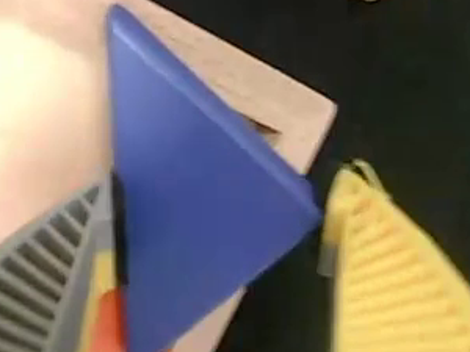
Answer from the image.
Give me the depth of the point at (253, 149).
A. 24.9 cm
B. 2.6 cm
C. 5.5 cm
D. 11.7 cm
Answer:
D
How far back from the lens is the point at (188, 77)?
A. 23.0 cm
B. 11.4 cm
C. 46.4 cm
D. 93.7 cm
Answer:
B
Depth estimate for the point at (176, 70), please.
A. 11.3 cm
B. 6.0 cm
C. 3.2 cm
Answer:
A
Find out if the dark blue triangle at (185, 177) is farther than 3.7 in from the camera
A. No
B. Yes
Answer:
B
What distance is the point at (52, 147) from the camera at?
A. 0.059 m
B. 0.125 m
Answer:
B
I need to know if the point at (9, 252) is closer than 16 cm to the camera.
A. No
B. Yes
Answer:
B
